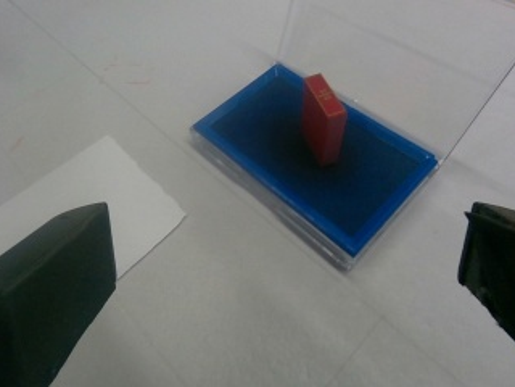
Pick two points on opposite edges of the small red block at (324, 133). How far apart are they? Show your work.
Actual size ~ 5.0 cm
Endpoints: (324, 76), (324, 165)
Apparent size = 165 - 76 = 89 px
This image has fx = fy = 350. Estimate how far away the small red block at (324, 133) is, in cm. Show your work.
Depth = focal length * actual size / apparent size = 350 * 5.0 / 89 = 19.7 cm
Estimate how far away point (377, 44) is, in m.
0.287
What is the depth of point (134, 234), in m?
0.213
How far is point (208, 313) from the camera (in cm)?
18.6
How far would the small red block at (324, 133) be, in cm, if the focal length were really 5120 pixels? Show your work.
Depth = focal length * actual size / apparent size = 5120 * 5.0 / 89 = 287.6 cm
